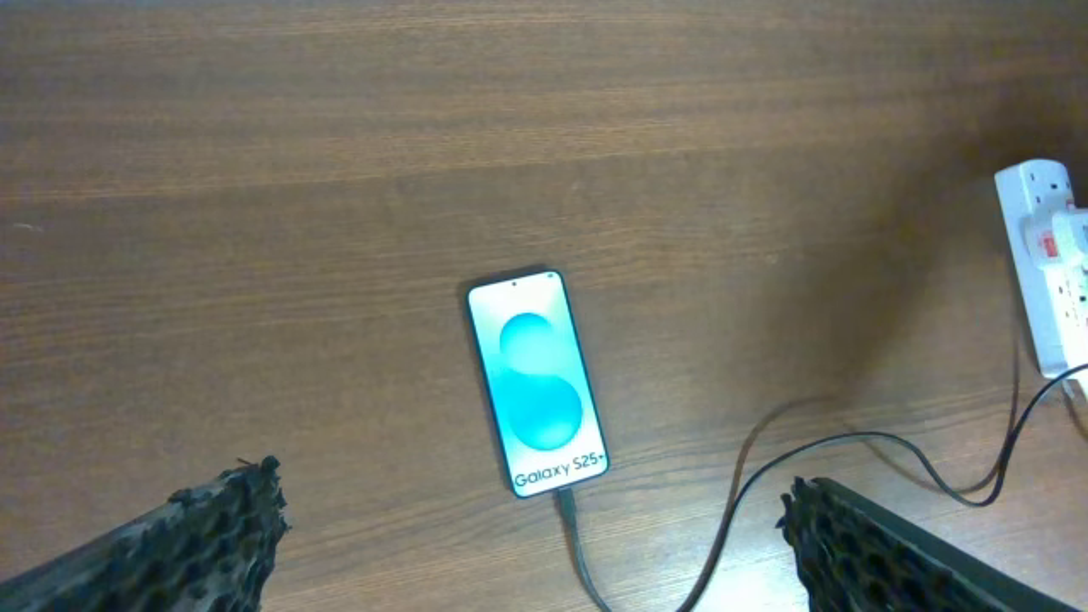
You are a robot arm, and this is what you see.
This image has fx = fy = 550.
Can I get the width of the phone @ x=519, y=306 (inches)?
roughly 2.9 inches

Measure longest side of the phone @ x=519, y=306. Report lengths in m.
roughly 0.156 metres

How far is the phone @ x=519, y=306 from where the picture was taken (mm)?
roughly 413 millimetres

